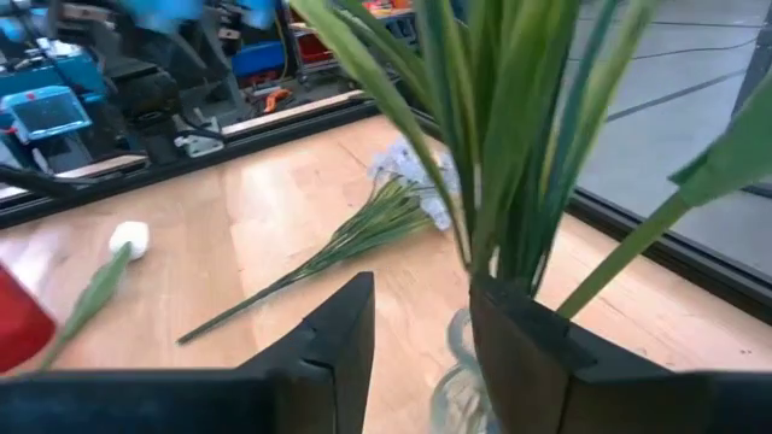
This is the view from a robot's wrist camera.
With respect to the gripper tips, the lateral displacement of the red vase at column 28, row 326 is 306 millimeters to the left.
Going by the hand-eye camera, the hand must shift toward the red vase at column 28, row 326 down.
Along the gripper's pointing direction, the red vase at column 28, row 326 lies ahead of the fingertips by 170 millimeters.
